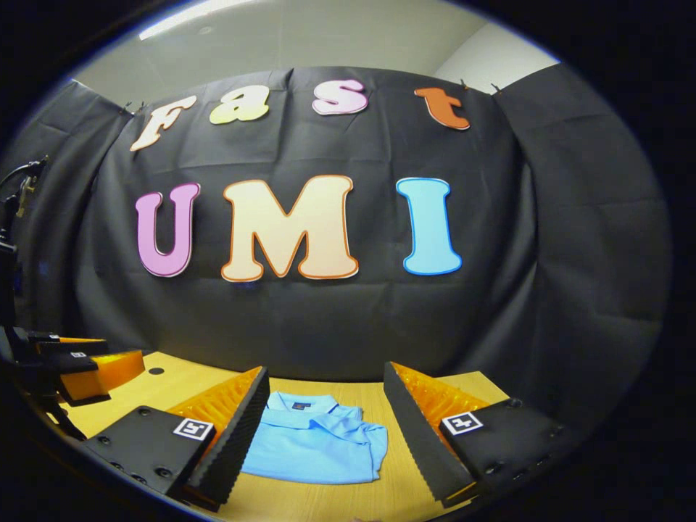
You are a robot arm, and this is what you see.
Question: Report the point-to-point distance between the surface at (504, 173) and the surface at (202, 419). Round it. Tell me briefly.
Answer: 0.94 meters or so.

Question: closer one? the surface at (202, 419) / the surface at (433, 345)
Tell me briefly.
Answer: The surface at (202, 419), by the look of it.

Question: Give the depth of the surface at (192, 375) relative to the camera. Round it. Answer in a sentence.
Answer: It's about 0.48 meters away.

